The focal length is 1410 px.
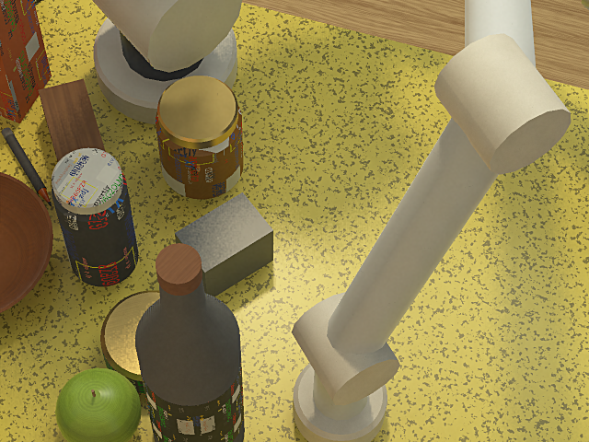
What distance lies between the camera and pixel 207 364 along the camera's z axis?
99.0 cm

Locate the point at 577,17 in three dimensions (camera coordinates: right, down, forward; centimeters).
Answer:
(45.8, -32.8, 227.4)

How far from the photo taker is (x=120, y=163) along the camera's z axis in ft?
4.289

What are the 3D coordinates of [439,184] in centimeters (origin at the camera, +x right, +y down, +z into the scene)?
(9.4, -2.3, 90.9)

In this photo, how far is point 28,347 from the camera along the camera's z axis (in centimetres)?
121.4

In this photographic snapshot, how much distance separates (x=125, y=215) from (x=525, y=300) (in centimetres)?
36.1

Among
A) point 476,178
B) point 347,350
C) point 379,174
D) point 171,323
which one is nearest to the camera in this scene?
point 476,178

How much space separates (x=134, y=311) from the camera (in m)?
1.193

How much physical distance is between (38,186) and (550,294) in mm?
472

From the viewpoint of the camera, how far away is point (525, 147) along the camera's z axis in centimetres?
86.4

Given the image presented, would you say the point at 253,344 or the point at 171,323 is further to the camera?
the point at 253,344

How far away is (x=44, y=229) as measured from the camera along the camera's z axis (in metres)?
1.239

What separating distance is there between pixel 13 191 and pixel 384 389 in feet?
1.241

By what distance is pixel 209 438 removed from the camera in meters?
1.093

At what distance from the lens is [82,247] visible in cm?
117.6

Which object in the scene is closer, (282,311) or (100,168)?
(100,168)

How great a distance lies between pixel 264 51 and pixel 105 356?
365 millimetres
